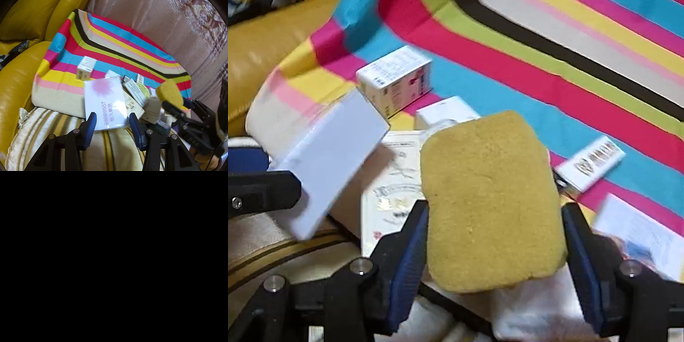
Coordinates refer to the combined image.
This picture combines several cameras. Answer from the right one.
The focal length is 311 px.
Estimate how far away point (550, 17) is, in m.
0.485
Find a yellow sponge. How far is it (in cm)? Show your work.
Location: (490, 201)
Opposite edges: (429, 208), (559, 195)
Size in the image = sqrt((559 - 429)^2 + (208 - 195)^2) = 131 px
True size ≈ 4.4 cm
Depth = focal length * true size / size in the image = 311 * 4.4 / 131 = 10.4 cm
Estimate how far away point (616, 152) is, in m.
0.286
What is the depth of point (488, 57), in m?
0.391
